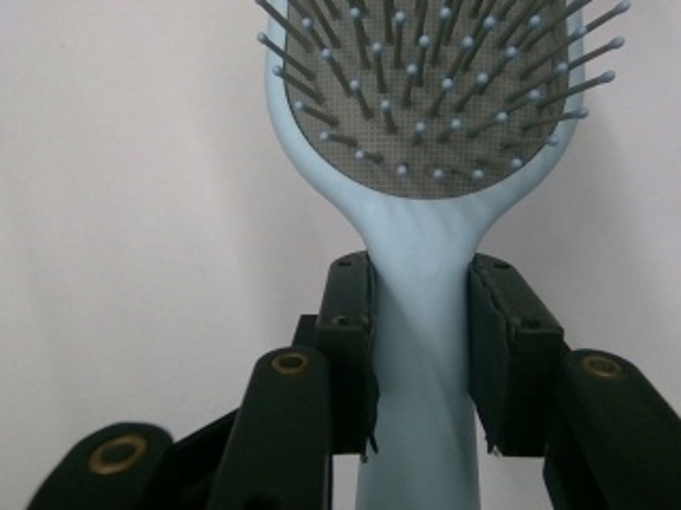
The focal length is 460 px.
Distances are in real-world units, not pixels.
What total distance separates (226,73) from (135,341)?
0.122 meters

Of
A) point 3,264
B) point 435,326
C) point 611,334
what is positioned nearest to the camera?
point 435,326

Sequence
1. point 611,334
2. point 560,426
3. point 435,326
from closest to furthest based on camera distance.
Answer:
1. point 560,426
2. point 435,326
3. point 611,334

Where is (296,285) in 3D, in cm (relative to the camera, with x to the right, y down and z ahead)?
(-1.8, 1.3, 19.5)

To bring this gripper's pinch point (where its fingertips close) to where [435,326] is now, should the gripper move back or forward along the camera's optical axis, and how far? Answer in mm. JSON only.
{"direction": "back", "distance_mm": 25}

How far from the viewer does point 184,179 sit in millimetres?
205

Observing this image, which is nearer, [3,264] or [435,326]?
[435,326]

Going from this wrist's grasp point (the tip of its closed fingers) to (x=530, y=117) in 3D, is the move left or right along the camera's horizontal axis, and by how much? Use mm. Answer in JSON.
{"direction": "right", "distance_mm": 20}

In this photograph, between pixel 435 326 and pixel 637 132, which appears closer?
pixel 435 326

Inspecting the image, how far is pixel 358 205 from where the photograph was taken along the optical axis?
90mm

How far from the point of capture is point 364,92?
0.088 metres

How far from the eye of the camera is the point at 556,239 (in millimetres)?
191

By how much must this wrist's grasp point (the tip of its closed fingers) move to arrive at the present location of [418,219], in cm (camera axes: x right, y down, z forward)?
(-0.1, -1.3, -2.3)

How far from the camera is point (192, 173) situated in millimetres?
205

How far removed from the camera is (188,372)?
193mm

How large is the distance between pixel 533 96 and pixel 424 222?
3.0 cm

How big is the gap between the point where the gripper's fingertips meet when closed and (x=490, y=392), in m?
0.041

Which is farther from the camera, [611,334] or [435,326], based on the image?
[611,334]

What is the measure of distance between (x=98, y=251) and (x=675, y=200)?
9.80 inches

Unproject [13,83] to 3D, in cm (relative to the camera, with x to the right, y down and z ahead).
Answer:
(-14.5, -7.7, 21.5)

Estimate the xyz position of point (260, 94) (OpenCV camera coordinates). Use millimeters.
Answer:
(-35, -71, 207)

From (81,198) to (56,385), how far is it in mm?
79

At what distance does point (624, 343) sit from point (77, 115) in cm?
25.5

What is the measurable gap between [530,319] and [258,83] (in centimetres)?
17.6

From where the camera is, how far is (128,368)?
195 mm

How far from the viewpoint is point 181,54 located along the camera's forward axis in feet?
0.696

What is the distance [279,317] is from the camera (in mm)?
194
